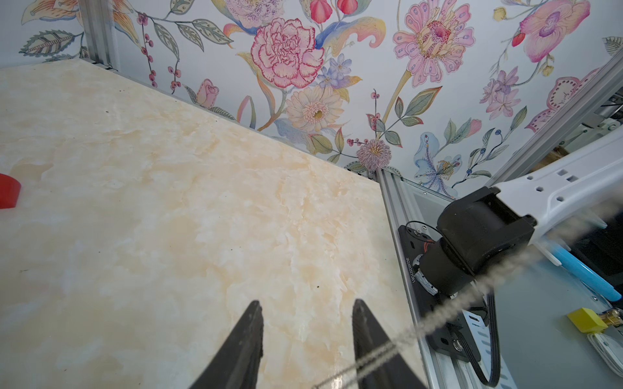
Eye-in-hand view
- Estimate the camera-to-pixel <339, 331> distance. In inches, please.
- 9.6 in
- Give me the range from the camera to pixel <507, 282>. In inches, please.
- 16.7 in
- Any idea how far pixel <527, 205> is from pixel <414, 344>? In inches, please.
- 7.9 in
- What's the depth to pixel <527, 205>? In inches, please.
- 9.8 in
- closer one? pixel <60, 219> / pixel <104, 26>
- pixel <60, 219>
